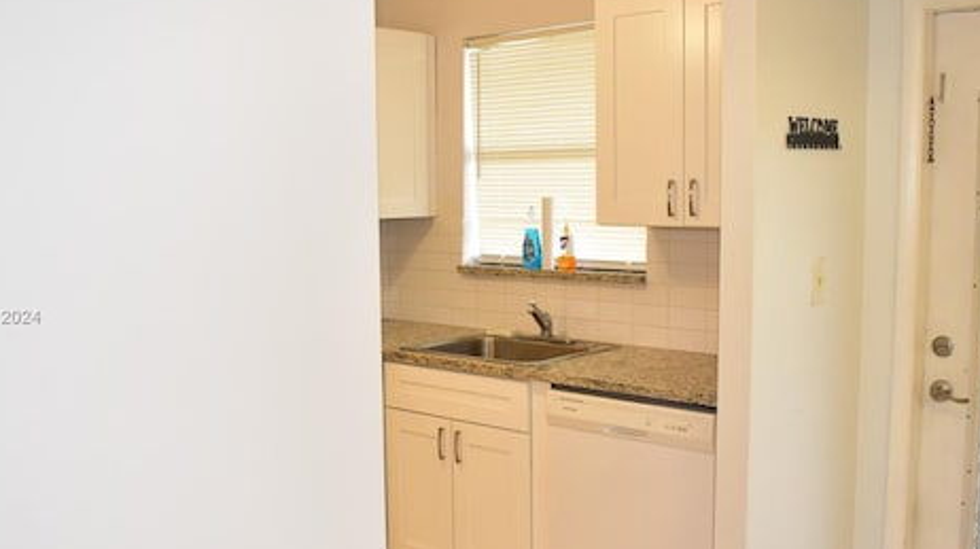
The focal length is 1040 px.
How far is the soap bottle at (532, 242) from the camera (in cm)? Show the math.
Edge pixels: (531, 206), (531, 270)
Actual size ≈ 26.5 cm
Size in the image = 270 − 206 = 64 px
Depth = focal length × actual size / size in the image = 1040 × 26.5 / 64 = 430.6 cm
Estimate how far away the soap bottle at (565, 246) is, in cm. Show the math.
Edge pixels: (566, 221), (566, 271)
Actual size ≈ 20.5 cm
Size in the image = 271 − 221 = 50 px
Depth = focal length × actual size / size in the image = 1040 × 20.5 / 50 = 426.4 cm
